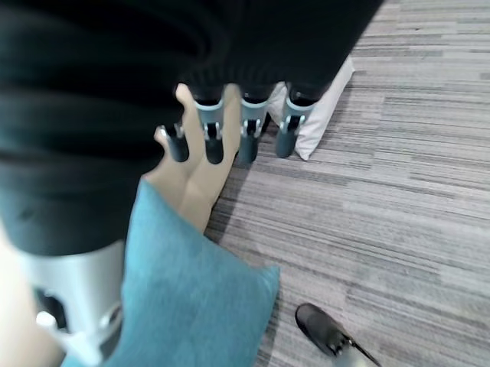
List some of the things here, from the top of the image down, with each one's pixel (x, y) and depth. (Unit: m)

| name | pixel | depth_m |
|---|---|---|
| white pillow | [311, 133] | 0.789 |
| teal pillow | [189, 301] | 0.376 |
| black shoe | [328, 334] | 0.500 |

